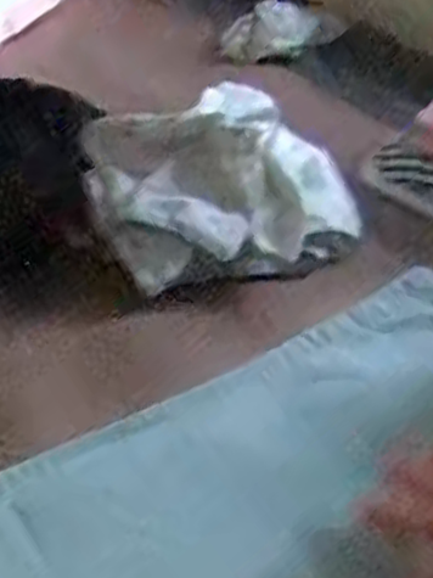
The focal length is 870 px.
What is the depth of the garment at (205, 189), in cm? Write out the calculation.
Edges: (95, 228), (333, 159)
True size ≈ 21.3 cm
Apparent size = √((333 − 95)² + (228 − 159)²) = 248 px
Depth = focal length × true size ÷ apparent size = 870 × 21.3 ÷ 248 = 74.7 cm
